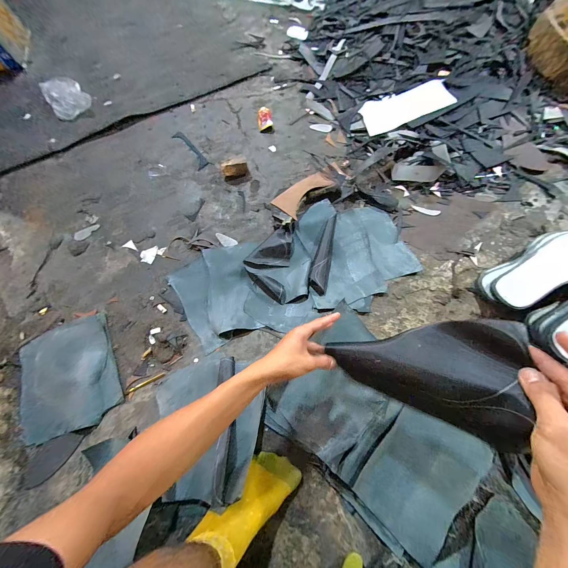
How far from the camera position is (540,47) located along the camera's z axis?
29.66 inches

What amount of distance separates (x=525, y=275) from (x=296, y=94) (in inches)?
34.77

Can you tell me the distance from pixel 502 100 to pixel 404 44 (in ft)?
1.231

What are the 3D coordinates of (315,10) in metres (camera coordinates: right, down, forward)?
(0.128, -1.125, 0.998)

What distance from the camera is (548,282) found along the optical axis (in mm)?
474

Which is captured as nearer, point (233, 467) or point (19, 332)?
point (233, 467)

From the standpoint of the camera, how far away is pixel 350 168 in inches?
30.39

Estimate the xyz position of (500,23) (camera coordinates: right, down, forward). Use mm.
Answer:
(691, -833, 777)

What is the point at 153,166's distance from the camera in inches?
30.54

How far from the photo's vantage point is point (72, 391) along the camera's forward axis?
22.11 inches

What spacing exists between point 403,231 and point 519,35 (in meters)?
0.773

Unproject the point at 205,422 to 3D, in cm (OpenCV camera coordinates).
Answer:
(-10.4, 18.3, 32.0)

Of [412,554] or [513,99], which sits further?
[513,99]

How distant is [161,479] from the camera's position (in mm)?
291

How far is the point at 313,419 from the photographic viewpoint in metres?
0.486

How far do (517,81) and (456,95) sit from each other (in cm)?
18.4

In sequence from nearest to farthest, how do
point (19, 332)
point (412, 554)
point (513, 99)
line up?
point (412, 554)
point (19, 332)
point (513, 99)

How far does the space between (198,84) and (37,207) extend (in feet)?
2.220

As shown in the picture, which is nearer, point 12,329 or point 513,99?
point 12,329

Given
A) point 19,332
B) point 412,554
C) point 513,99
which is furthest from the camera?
point 513,99

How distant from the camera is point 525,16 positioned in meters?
0.781

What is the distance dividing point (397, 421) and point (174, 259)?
67.4 centimetres

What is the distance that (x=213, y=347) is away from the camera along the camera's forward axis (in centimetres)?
59.8
